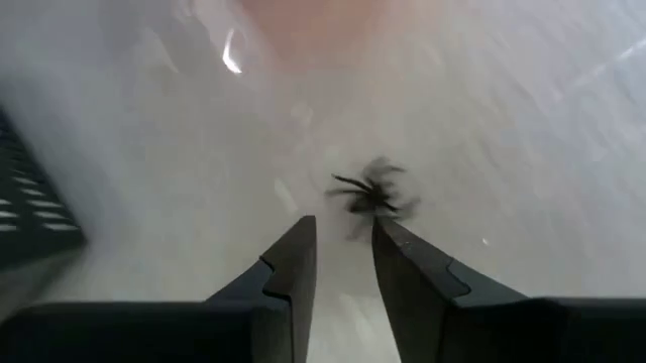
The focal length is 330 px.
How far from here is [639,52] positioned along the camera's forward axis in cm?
10.8

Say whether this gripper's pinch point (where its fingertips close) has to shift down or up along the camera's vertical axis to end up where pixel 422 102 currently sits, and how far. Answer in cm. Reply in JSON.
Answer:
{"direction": "up", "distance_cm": 4.8}

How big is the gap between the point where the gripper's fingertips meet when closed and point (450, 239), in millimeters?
39

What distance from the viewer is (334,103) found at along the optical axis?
13.3 centimetres

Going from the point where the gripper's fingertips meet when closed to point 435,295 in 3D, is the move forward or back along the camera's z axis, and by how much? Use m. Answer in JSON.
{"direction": "back", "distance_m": 0.045}

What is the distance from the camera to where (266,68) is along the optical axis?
5.54 inches

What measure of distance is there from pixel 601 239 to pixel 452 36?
87 mm

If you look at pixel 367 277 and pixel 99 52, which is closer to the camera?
pixel 367 277

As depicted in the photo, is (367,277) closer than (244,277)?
No

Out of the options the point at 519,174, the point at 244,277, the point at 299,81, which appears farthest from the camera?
the point at 299,81

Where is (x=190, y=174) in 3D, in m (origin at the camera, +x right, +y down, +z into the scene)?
(-0.059, -0.003, 0.148)

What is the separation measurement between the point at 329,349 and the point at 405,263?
0.236 feet

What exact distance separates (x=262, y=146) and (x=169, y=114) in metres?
0.05

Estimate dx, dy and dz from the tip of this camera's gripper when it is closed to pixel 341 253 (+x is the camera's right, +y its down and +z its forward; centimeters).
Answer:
(-0.2, 1.0, 2.1)

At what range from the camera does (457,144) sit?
12.1cm

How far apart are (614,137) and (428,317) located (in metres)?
0.10

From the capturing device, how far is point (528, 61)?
0.12 metres

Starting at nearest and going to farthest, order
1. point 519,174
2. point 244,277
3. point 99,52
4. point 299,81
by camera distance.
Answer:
1. point 244,277
2. point 519,174
3. point 299,81
4. point 99,52

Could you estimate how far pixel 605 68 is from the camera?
0.11m

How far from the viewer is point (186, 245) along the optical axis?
0.15 meters

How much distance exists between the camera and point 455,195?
0.395 ft

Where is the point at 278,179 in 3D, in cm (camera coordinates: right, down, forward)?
(-1.8, 0.0, 13.8)

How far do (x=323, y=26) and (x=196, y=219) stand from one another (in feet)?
0.33

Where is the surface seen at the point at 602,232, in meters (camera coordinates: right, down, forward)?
(0.094, 0.017, 0.109)

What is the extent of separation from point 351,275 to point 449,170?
55mm

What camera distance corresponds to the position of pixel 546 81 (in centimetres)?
11.4

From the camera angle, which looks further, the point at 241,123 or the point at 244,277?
the point at 241,123
